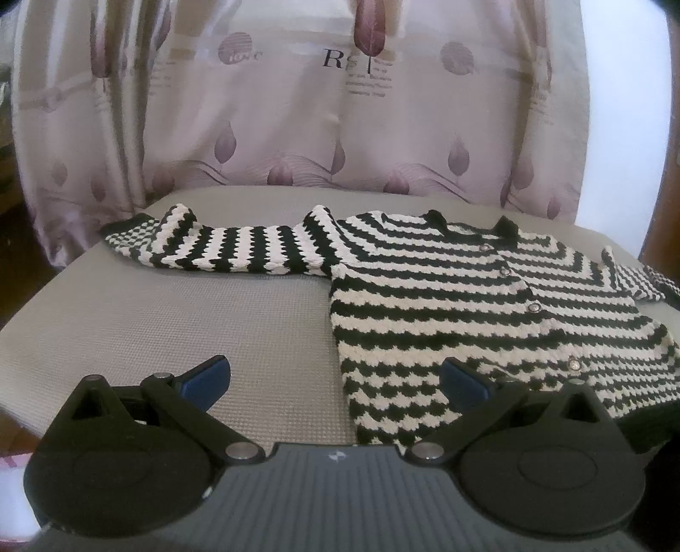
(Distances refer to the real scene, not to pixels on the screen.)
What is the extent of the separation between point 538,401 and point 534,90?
69.0 centimetres

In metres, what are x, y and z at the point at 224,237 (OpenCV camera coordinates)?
(-0.146, -0.059, 0.391)

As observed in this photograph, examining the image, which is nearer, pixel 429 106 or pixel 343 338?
pixel 343 338

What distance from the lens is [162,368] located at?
19.5 cm

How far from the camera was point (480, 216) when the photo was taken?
0.58 m

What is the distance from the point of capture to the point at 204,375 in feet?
0.34

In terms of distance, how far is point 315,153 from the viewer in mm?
606

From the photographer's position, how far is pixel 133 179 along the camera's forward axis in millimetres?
554

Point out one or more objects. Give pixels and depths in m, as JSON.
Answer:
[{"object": "small black-and-white striped knitted cardigan", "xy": [467, 305], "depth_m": 0.289}, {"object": "pink curtain", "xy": [340, 106], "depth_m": 0.550}]

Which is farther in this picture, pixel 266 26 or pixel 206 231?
pixel 266 26

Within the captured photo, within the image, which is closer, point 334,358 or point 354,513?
point 354,513

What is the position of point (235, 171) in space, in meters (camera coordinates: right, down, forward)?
(-0.220, -0.240, 0.632)

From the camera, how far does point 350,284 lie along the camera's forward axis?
301 millimetres

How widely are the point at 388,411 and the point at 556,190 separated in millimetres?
748

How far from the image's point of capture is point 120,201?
0.57 m

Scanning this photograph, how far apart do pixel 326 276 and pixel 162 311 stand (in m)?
0.17

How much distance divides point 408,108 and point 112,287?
589mm

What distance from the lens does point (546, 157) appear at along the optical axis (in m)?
0.58
